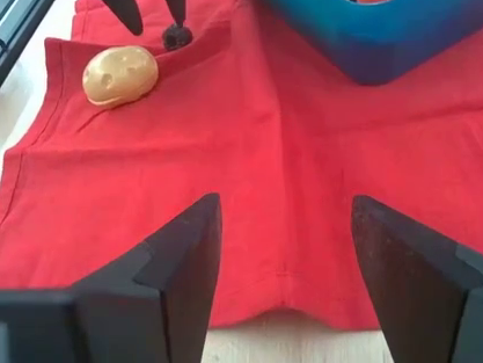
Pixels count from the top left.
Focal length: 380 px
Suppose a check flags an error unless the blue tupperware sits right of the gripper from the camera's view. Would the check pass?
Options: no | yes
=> yes
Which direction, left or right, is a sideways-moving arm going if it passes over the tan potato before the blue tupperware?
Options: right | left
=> right
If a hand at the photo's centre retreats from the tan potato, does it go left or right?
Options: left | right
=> right
